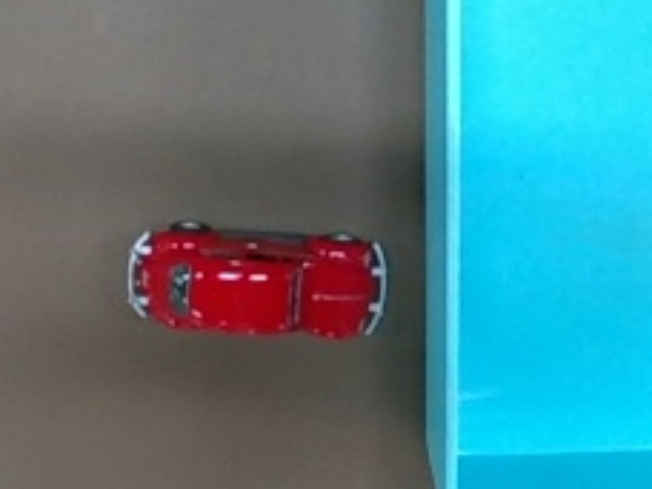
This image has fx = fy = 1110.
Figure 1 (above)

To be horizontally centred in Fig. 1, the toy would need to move right.
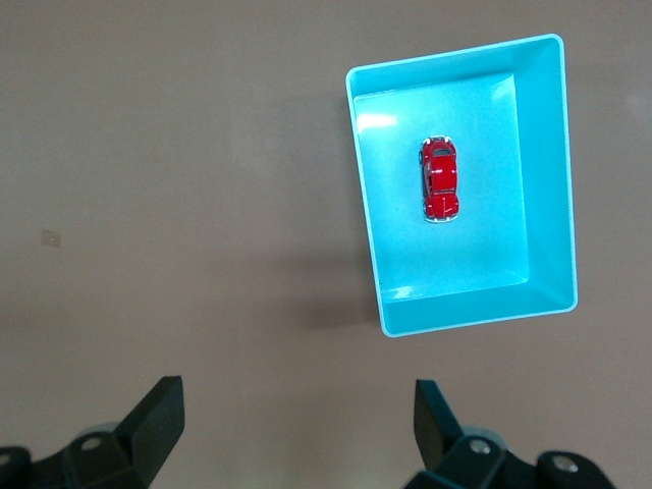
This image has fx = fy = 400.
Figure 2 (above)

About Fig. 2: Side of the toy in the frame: right.
